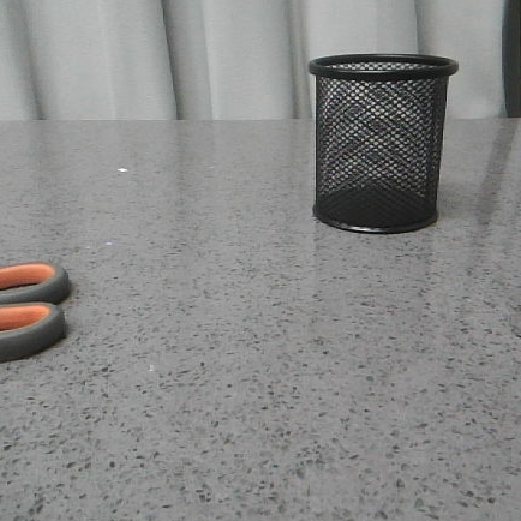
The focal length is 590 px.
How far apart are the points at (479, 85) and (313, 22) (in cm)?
21.2
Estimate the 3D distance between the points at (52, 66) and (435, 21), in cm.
45.3
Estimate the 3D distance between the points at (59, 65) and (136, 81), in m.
0.113
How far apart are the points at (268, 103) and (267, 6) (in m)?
0.102
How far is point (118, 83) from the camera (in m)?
0.659
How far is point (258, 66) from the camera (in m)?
0.654
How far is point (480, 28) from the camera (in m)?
0.672
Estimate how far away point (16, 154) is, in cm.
69.3
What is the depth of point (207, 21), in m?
0.650
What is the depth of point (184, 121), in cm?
71.9
